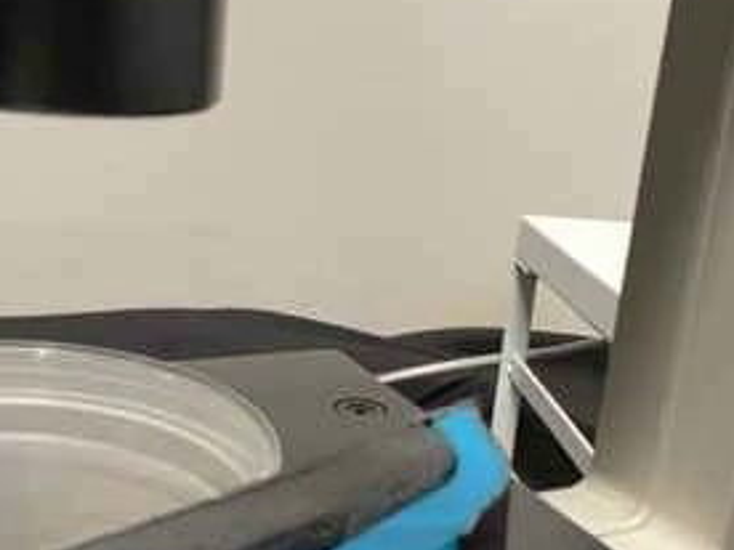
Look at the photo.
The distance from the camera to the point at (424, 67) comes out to 927 millimetres.
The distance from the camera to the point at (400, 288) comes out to 975 millimetres.
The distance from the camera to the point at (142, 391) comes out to 213 millimetres.
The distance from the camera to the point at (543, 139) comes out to 968 millimetres.
